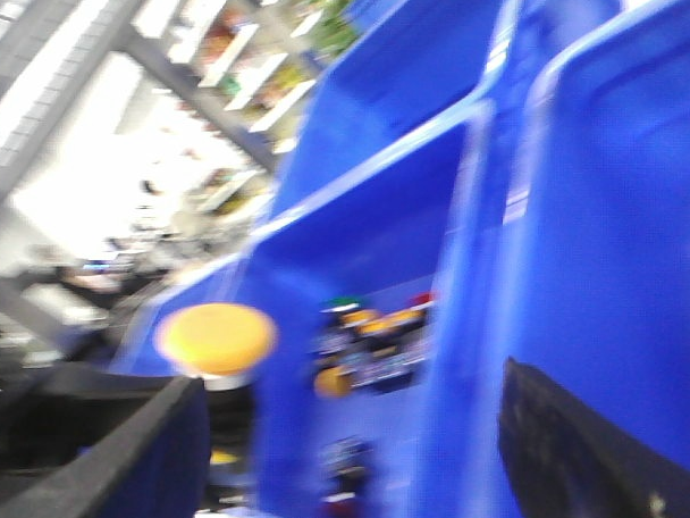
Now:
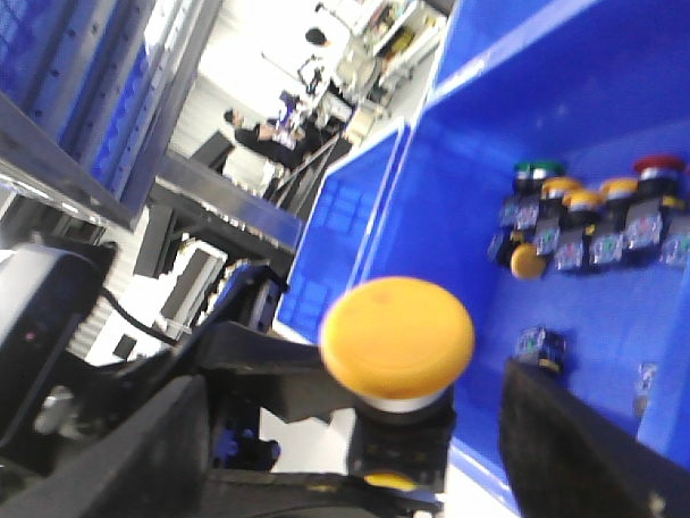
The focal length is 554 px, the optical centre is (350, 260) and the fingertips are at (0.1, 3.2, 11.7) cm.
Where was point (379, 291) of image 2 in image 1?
[207, 310]
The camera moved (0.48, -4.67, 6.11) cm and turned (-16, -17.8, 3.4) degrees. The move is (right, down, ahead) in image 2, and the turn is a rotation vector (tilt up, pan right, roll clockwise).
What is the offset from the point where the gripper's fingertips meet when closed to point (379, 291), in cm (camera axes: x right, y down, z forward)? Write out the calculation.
Match in image 1: (207, 310)
Lens distortion: small
With the camera's turn undone = (207, 310) rotated by (16, 17.8, -3.4) degrees = (381, 157)
Parallax in y = 157 - 291 = -134 px
Pixels from centre = 157 - 260 = -103 px
Depth = (focal length * move down - pixels from centre * move ahead) / parallax = (554 * (-4.67) - (-103) * 6.11) / (-134) = (-2587.18 - (-629.33)) / (-134) = -1957.85 / (-134) = 14.6 cm
Right of the camera = (x - centre x) * depth / focal length = (379 - 350) * 14.6 / 554 = 0.8 cm
Down from the camera = (y - centre y) * depth / focal length = (291 - 260) * 14.6 / 554 = 0.8 cm
From the fingertips = (right, down, depth) - fingertips = (0.8, 0.8, 14.6) - (0.1, 3.2, 11.7) = (0.7, -2.4, 2.9) cm
Is that point where the fingertips would close? no
